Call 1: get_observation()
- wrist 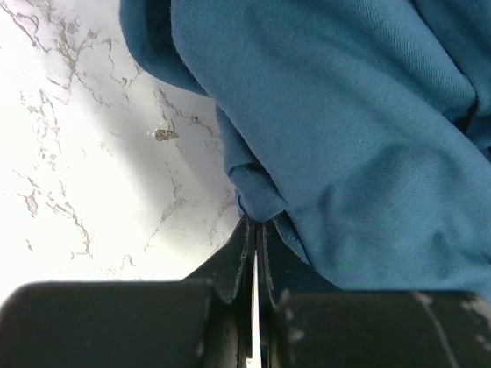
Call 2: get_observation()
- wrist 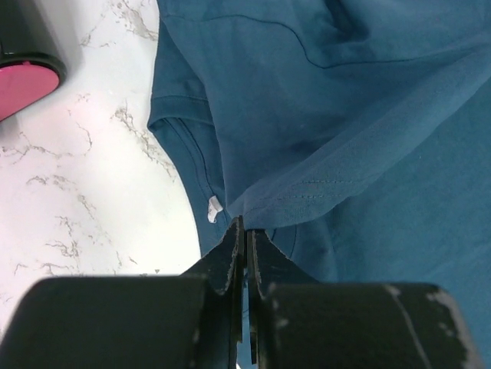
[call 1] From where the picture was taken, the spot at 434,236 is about 0.15 metres away.
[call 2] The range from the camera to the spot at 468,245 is 0.23 metres.
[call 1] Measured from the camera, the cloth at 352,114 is 0.12 metres away.
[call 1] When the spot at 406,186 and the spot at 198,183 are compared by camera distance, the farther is the spot at 198,183.
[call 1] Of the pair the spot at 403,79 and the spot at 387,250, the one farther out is the spot at 387,250.
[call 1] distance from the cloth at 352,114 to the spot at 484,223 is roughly 0.08 metres
